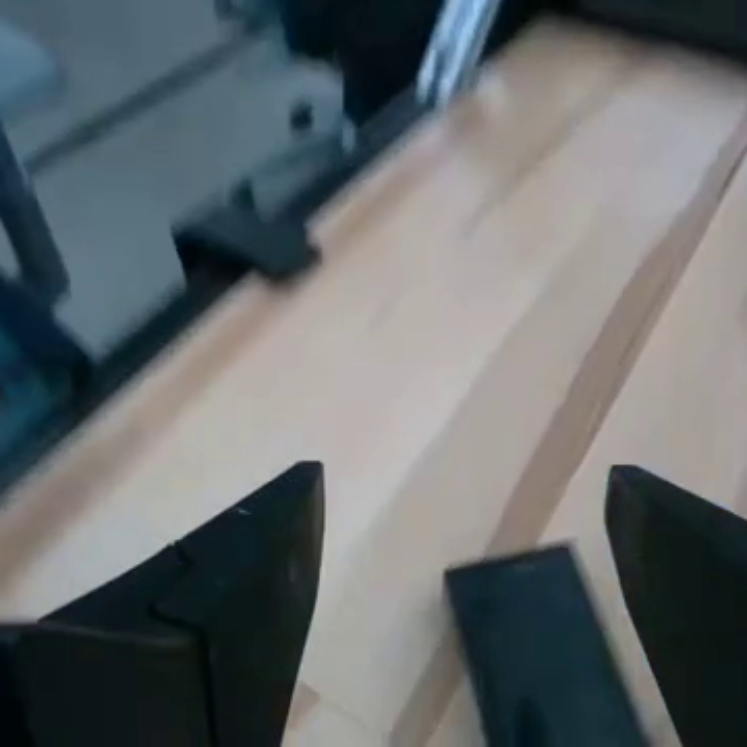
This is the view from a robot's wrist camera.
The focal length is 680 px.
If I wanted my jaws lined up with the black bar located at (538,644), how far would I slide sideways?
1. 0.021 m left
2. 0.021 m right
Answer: 2. 0.021 m right
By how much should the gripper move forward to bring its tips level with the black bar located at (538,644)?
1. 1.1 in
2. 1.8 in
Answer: 1. 1.1 in
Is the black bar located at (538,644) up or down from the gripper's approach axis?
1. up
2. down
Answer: 2. down
